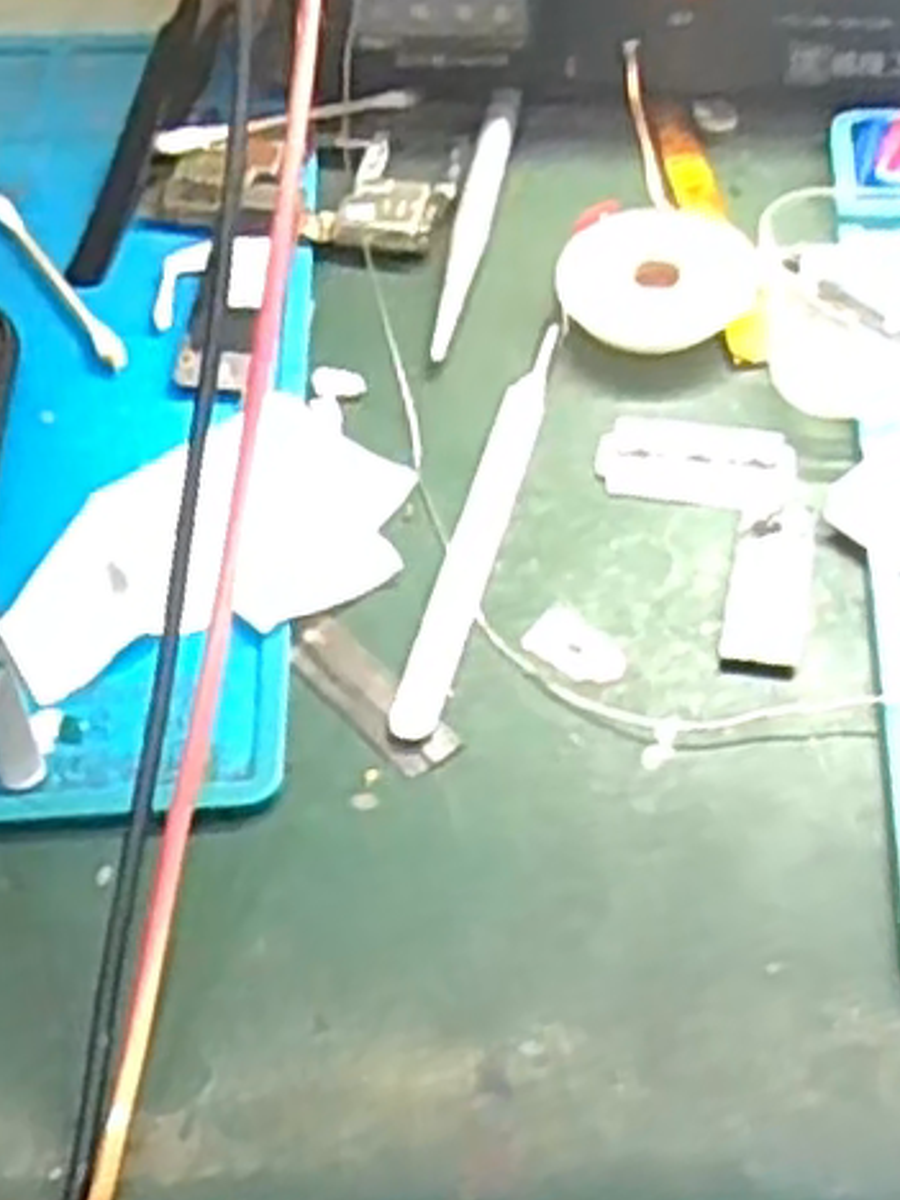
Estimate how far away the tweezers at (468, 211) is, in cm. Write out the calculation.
Edge pixels: (506, 90), (436, 366)
Actual span across the line of sight ≈ 7.1 cm
Apparent span = √((506 − 436)² + (366 − 90)²) = 285 px
Focal length ≈ 1500 px
Depth = focal length × actual span ÷ apparent span = 1500 × 7.1 ÷ 285 = 37.4 cm
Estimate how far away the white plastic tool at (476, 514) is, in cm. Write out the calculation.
Edge pixels: (552, 322), (405, 743)
Actual span across the line of sight ≈ 9.6 cm
Apparent span = √((552 − 405)² + (743 − 322)²) = 446 px
Depth = focal length × actual span ÷ apparent span = 1500 × 9.6 ÷ 446 = 32.3 cm
